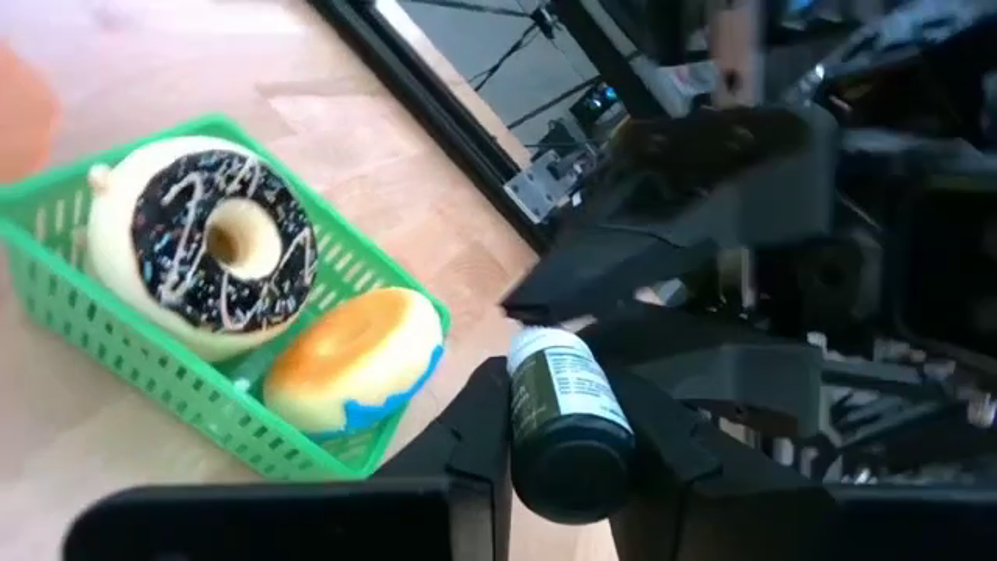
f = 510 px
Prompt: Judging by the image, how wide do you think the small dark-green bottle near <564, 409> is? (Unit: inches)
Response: Roughly 0.7 in.

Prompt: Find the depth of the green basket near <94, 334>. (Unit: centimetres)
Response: Roughly 17.9 cm.

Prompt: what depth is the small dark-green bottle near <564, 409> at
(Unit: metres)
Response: Roughly 0.076 m.

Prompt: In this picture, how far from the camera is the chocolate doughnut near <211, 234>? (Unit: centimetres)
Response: Roughly 18.1 cm.

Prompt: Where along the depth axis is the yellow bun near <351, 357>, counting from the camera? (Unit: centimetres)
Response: Roughly 20.0 cm.

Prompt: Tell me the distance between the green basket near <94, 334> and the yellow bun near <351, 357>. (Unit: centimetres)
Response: Roughly 8.9 cm.

